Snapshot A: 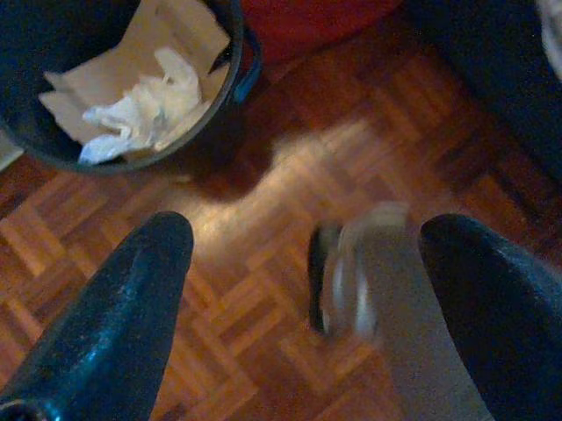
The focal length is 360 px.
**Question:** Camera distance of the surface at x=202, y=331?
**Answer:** I'd say 24.5 inches.

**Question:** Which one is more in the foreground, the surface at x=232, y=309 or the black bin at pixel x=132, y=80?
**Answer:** The black bin at pixel x=132, y=80, it seems.

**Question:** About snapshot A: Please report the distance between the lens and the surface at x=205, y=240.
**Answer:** About 24.8 inches.

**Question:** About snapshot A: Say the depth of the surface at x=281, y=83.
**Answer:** Looks like 25.0 inches.

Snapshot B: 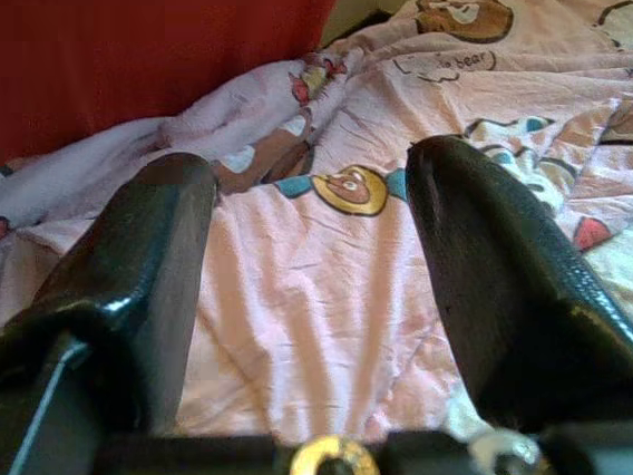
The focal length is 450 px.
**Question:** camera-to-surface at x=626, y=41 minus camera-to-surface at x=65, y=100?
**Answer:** Roughly 14.7 inches farther from the camera.

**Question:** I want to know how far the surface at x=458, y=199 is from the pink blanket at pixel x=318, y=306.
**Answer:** Best guess: 11.8 inches.

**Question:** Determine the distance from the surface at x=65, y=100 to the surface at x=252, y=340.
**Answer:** ~11.2 inches

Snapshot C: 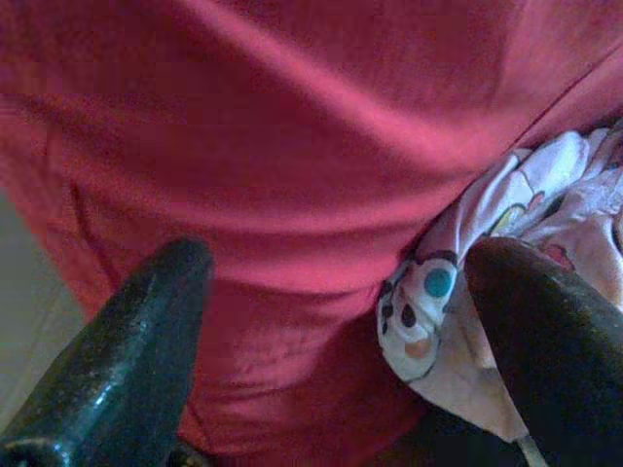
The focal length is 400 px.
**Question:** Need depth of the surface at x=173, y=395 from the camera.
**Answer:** That's 2.9 inches.

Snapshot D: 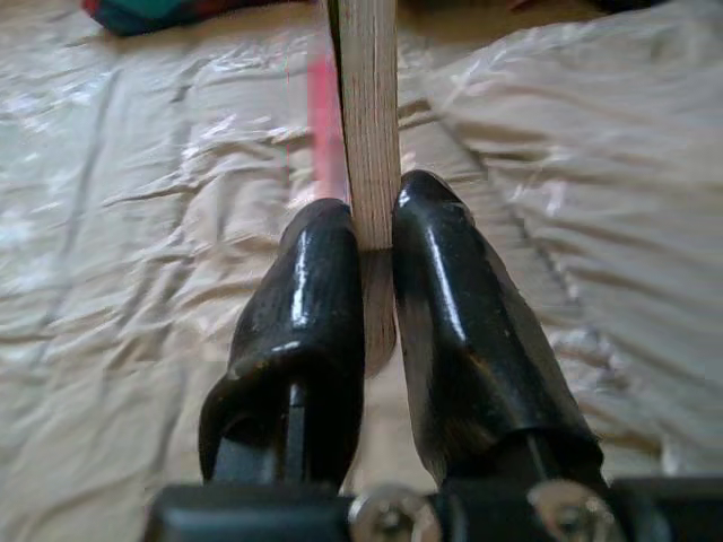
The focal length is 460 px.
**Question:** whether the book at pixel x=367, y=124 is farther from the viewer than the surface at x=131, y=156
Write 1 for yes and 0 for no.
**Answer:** 0

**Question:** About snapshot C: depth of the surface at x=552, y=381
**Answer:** The surface at x=552, y=381 sits about 2.8 inches away.

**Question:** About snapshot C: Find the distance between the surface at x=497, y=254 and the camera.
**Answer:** Around 3.5 inches.

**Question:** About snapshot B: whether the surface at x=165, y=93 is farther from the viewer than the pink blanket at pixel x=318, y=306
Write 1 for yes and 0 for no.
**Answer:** 1

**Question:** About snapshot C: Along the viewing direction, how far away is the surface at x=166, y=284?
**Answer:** The depth is 2.9 inches.

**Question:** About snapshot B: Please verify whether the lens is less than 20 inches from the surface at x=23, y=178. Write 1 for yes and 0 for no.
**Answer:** 1

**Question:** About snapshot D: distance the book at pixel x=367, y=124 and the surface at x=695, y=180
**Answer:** It's about 17.4 inches.

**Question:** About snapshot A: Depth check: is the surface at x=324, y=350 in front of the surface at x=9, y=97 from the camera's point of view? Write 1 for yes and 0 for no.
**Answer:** 0

